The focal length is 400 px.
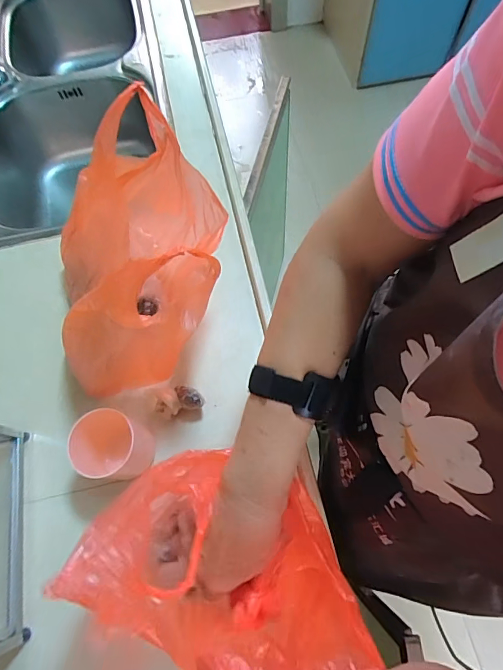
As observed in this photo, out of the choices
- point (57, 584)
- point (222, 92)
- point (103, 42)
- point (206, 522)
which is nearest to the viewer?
point (57, 584)

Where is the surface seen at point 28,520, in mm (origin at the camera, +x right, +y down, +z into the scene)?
(-260, 216, 491)

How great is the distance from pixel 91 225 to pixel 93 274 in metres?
0.07

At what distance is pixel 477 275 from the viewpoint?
0.21 m

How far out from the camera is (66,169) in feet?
2.87

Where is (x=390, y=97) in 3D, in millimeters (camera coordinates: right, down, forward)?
(631, -1079, 1765)

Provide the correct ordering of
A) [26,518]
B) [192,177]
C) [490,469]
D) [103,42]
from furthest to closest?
[103,42] > [26,518] > [192,177] > [490,469]

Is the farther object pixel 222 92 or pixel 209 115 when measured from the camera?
pixel 222 92

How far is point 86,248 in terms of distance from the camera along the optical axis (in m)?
0.49

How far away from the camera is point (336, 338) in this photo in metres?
0.33

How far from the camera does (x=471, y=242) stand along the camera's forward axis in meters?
0.21

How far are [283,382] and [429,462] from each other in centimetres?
12.0

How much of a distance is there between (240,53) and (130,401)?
1.75 meters

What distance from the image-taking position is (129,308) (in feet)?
1.11

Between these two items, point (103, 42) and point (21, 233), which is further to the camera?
point (103, 42)

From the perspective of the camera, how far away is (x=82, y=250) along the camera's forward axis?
493mm

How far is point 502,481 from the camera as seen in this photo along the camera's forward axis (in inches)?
8.23

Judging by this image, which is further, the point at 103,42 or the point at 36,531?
the point at 103,42

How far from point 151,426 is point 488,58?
0.48 metres

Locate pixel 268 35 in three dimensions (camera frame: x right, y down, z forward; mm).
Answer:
(79, -1358, 1762)

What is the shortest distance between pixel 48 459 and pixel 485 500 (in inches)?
19.44

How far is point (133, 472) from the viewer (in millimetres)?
500

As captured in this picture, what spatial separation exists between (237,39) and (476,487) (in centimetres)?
200.8
